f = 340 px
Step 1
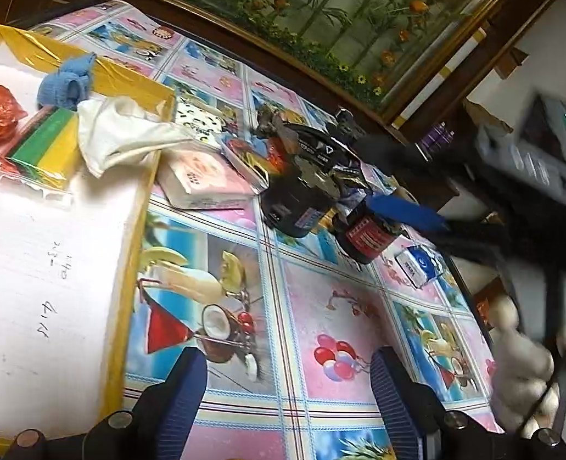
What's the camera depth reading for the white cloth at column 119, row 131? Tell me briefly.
7.7 in, roughly.
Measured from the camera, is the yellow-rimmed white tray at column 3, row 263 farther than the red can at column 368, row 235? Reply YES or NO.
NO
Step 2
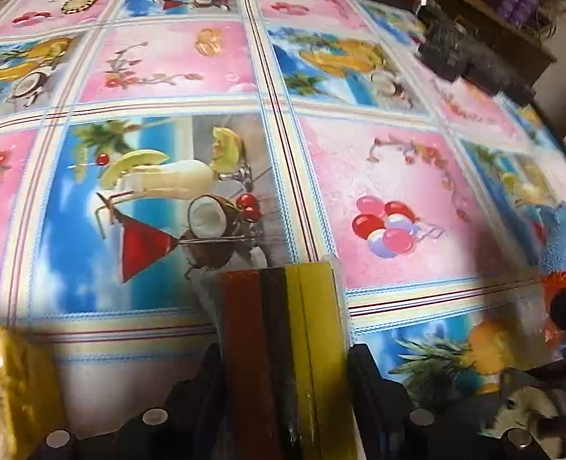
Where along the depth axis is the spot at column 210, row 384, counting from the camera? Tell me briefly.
Estimated at 3.5 in.
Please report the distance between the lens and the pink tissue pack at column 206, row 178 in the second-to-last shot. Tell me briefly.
Roughly 10.0 in from the viewpoint.
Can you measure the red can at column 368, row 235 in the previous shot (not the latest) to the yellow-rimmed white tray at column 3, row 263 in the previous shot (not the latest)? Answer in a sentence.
It's about 12.5 in.
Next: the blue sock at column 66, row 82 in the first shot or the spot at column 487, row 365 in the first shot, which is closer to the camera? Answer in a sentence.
That's the blue sock at column 66, row 82 in the first shot.
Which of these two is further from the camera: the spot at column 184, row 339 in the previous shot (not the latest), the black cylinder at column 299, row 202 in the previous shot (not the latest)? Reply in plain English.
the black cylinder at column 299, row 202 in the previous shot (not the latest)
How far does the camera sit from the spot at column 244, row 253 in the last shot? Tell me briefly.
Around 6.2 in.
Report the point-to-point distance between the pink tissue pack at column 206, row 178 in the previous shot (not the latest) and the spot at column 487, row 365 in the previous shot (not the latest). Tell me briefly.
roughly 17.3 in
